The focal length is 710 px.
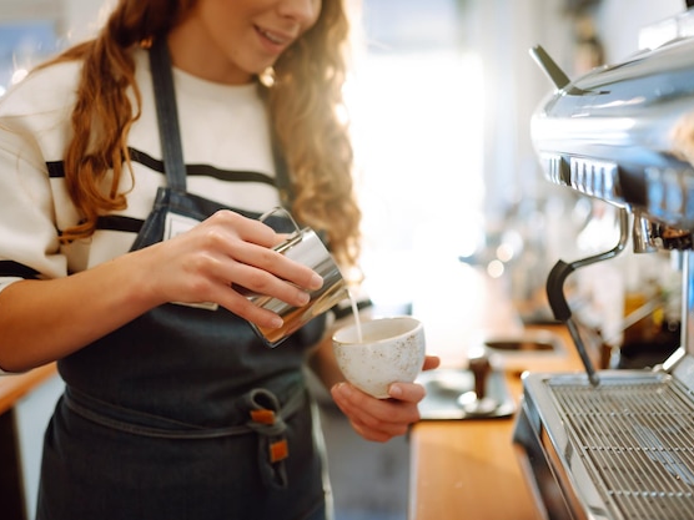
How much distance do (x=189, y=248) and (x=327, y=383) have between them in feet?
1.98

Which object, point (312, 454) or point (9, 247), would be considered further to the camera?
point (312, 454)

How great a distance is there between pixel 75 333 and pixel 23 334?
64mm

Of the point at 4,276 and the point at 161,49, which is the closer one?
the point at 4,276

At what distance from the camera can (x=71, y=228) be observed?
88 centimetres

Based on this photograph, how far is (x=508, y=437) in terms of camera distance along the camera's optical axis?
1.26 metres

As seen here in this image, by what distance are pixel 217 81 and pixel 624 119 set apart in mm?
694

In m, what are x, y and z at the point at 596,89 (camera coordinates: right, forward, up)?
(0.24, 0.67, 0.16)

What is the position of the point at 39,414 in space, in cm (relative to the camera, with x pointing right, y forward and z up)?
(-90, 207, -45)

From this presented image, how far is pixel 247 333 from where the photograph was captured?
0.97 meters

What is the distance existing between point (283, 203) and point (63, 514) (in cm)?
54

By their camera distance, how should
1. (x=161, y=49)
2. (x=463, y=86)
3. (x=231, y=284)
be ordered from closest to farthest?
(x=231, y=284)
(x=161, y=49)
(x=463, y=86)

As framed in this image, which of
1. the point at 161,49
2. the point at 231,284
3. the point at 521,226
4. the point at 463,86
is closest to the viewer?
the point at 231,284

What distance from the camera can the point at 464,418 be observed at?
1346mm

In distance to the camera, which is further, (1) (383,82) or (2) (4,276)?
(1) (383,82)

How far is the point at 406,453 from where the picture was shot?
3167 mm

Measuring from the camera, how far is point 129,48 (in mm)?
1038

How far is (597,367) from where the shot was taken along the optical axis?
58.4 inches

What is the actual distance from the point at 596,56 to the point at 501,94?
1.64 meters

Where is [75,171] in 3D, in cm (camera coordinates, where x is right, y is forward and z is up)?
(-34, 88, 11)

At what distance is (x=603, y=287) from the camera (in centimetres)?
166

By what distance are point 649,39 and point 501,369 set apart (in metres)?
0.92

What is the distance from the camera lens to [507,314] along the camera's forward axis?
2.44 metres
